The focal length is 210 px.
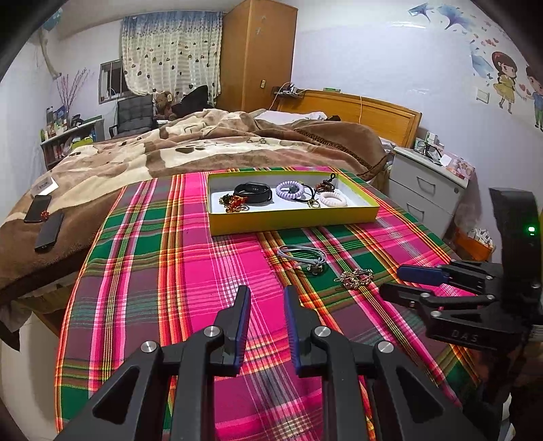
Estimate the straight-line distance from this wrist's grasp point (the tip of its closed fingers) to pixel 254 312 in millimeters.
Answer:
66

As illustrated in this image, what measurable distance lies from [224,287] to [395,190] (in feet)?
3.248

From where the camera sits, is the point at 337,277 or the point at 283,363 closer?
the point at 283,363

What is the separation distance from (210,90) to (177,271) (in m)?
2.702

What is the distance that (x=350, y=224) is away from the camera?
0.328 metres

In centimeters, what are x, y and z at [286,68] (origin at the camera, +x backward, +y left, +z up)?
(-168.2, -18.3, 179.7)

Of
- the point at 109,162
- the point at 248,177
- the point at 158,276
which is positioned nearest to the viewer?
the point at 158,276

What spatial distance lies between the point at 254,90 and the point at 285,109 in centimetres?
38.0

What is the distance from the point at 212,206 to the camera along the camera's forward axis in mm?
334

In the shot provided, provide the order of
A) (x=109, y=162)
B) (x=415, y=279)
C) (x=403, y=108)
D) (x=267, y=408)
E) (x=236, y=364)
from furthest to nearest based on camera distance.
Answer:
(x=403, y=108)
(x=109, y=162)
(x=415, y=279)
(x=267, y=408)
(x=236, y=364)

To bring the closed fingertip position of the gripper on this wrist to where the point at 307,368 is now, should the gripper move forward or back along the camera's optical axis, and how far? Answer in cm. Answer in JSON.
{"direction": "back", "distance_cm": 6.5}

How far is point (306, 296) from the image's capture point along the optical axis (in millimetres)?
205

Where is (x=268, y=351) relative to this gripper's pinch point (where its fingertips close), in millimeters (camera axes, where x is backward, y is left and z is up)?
(-24, 0, -60)

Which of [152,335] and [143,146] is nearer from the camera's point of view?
[152,335]

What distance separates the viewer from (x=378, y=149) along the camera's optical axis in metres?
0.842

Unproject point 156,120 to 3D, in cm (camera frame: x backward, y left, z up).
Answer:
(-179.4, 124.8, 128.9)

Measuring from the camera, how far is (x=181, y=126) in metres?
1.144

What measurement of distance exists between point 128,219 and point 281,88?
81.63 inches

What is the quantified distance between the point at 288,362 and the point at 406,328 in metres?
0.132

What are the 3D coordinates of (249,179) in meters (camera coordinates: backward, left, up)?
(-0.391, 0.037, 0.110)

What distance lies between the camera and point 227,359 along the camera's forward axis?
0.220 feet

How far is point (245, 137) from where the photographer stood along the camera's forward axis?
1002 mm

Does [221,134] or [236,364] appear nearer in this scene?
[236,364]

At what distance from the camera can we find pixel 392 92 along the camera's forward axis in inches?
39.69

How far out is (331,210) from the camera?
296mm

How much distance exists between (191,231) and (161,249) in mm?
52

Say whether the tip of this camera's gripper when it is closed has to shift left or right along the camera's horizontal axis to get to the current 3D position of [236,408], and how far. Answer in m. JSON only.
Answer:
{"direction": "left", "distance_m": 0.023}
